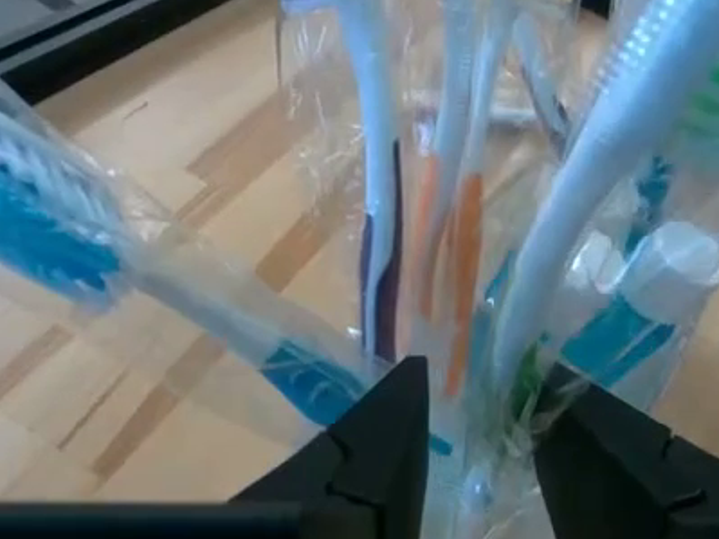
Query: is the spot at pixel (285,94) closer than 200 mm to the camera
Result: No.
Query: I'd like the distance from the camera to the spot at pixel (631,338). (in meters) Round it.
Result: 0.15 m.
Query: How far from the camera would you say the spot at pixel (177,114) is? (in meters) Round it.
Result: 0.29 m.
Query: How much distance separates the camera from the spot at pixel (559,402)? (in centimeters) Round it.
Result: 8 cm.
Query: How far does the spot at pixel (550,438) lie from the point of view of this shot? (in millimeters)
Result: 86 mm.
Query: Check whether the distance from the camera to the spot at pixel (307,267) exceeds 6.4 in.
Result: Yes.
